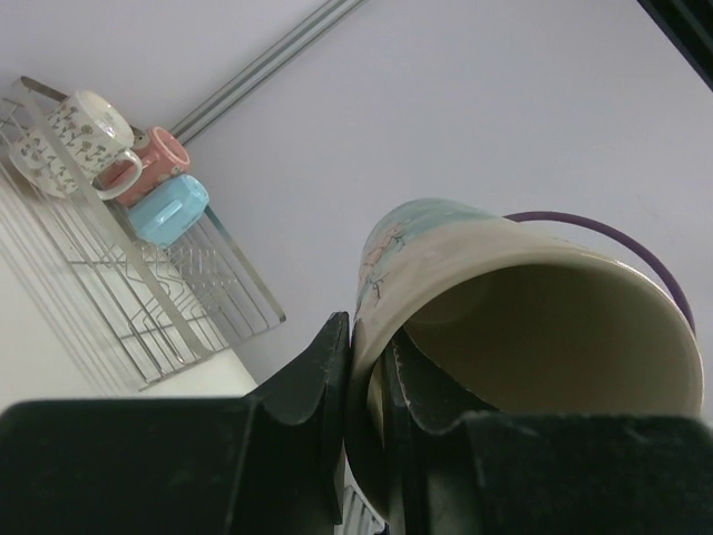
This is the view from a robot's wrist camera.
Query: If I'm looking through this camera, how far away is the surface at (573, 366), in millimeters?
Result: Close to 150 mm.
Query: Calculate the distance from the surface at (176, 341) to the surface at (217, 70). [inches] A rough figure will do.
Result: Looks like 18 in.
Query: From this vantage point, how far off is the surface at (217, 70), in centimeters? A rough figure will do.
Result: It's 75 cm away.
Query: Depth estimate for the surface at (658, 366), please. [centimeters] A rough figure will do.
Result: Looks like 12 cm.
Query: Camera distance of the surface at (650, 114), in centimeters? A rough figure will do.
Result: Looks like 74 cm.
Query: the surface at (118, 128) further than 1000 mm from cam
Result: No
